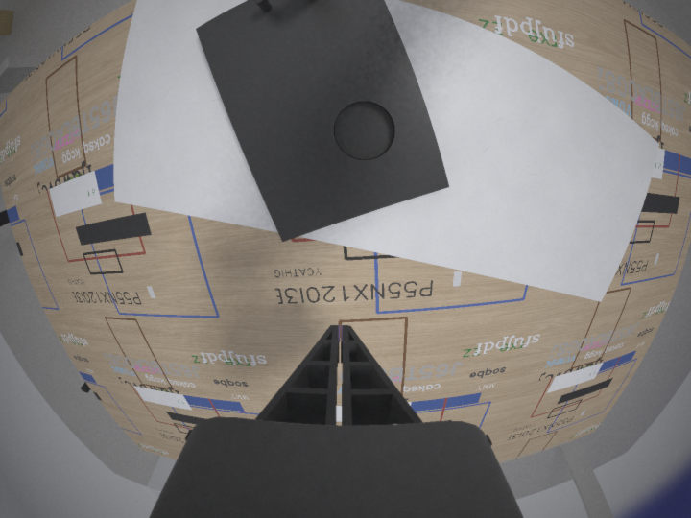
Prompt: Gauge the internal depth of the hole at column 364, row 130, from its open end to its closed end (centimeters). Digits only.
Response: 1.0

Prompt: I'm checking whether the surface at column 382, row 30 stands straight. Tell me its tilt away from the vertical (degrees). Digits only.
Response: 90

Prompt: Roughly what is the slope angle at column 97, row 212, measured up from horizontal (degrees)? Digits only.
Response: 0

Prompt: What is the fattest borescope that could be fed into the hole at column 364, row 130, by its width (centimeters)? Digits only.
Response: 4.9

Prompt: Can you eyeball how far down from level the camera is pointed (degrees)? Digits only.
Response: 65

